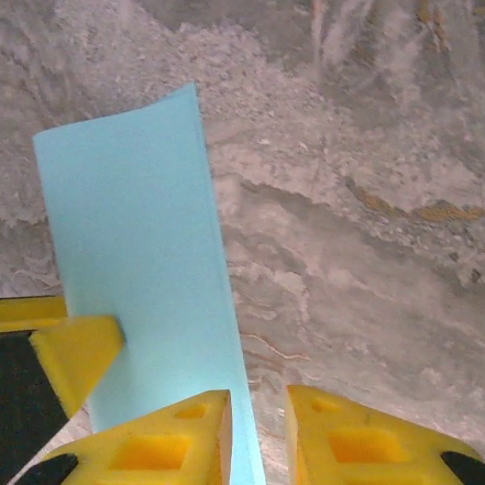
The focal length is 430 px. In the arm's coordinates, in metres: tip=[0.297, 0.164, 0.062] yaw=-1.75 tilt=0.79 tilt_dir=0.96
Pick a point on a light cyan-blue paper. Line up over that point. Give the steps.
Light cyan-blue paper: pixel (127, 178)
Going straight down, the gripper lands at: (366, 346)
Offset right in the picture: about -0.114 m
Offset up in the picture: about 0.052 m
Picture right, in the arm's axes = (cos(yaw), sin(yaw)) = (cos(-1.75), sin(-1.75)) = (-0.178, -0.984)
Picture up, in the arm's axes = (-sin(yaw), cos(yaw)) = (0.984, -0.178)
Move = offset right * picture right + offset up * picture up = -0.114 * (-0.178, -0.984) + 0.052 * (0.984, -0.178) = (0.071, 0.103) m
New position = tip + move = (0.297, 0.164) + (0.071, 0.103) = (0.368, 0.267) m
Length of the move = sqrt(0.071^2 + 0.103^2) = 0.125 m
Lined up before moving (within 0.02 m)? 0.125 >= 0.02, so no
